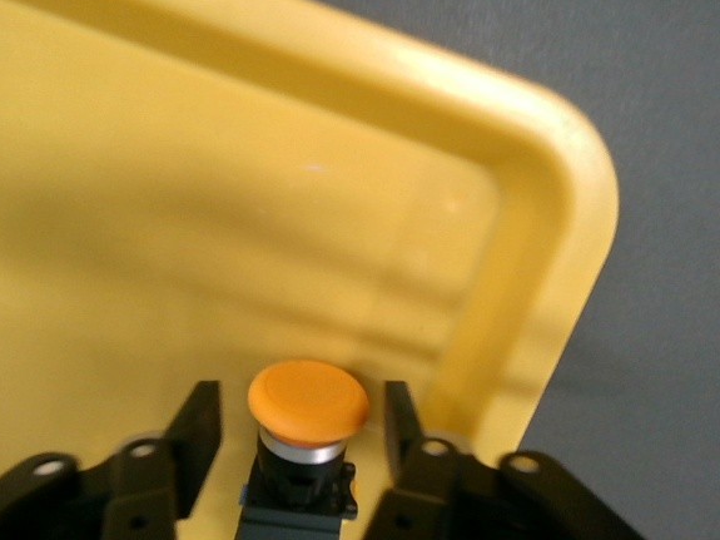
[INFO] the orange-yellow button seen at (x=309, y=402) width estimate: 3.7 centimeters
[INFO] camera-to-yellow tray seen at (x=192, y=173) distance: 16.2 centimeters
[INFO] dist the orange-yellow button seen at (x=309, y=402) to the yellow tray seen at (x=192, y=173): 8.4 centimeters
